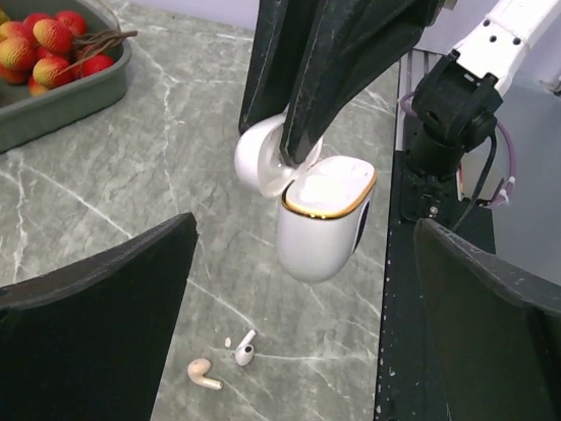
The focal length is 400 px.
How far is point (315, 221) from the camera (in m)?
0.11
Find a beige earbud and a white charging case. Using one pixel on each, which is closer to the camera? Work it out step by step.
Beige earbud: pixel (198, 367), depth ~ 32.1 cm
White charging case: pixel (325, 194), depth ~ 12.2 cm
Depths: 12.2 < 32.1
Closer: white charging case
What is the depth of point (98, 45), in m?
0.50
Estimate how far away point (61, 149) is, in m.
0.46
